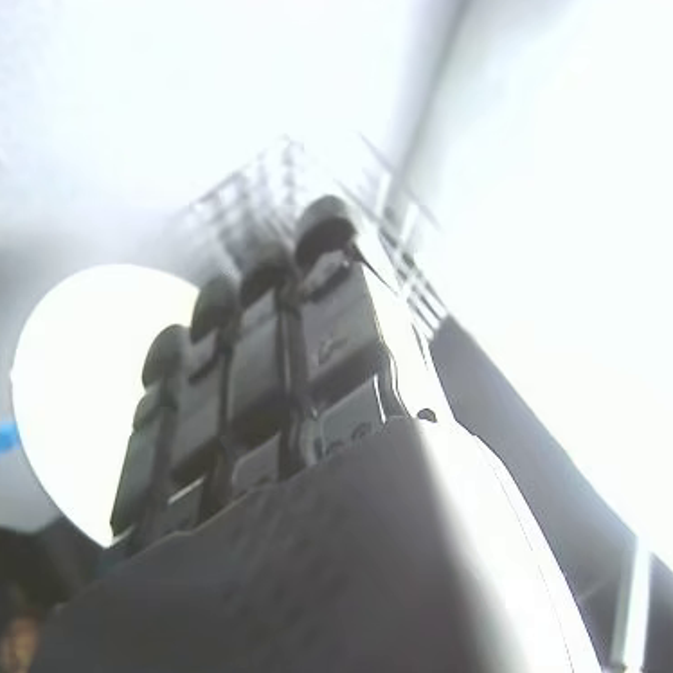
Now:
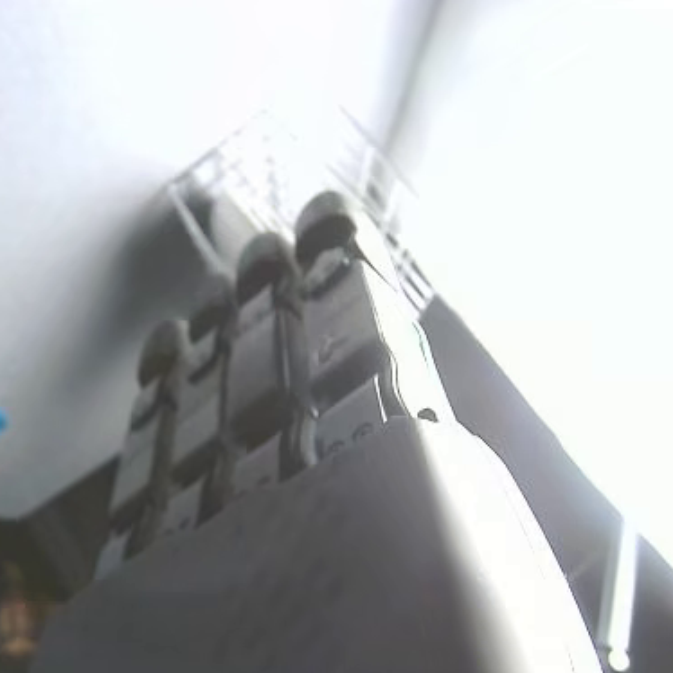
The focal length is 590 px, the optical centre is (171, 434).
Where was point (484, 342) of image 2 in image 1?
[497, 361]
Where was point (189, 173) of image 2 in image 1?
[214, 194]
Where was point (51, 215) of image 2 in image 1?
[83, 231]
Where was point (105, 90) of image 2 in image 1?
[140, 115]
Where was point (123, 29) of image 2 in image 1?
[159, 59]
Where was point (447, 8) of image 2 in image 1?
[460, 40]
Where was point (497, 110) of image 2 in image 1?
[509, 137]
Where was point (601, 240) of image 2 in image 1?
[611, 261]
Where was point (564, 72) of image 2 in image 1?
[573, 101]
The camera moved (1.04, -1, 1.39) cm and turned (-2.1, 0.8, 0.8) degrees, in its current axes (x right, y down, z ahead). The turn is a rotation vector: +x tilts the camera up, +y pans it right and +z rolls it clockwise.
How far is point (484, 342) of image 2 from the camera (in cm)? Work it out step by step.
In image 1: (497, 361)
Lens distortion: small
Corrected for the turn = (497, 361) rotated by (2.1, -0.8, -0.8) degrees = (487, 335)
Disparity in y = 335 - 342 = -7 px, too small to triangulate
Depth by eye ≈ 65.8 cm
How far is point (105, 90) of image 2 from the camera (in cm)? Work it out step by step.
In image 1: (140, 115)
Lens distortion: small
Corrected for the turn = (140, 115) rotated by (2.1, -0.8, -0.8) degrees = (126, 87)
Disparity in x = 126 - 105 = 21 px
Pixels from centre = 126 - 171 = -45 px
Depth = (focal length · move right - pixels from centre · move ahead) / disparity = (590 · 1.04 - (-45) · 1.39) / 21 = (613.6 - (-62.55)) / 21 = 676.15 / 21 = 32.2 cm
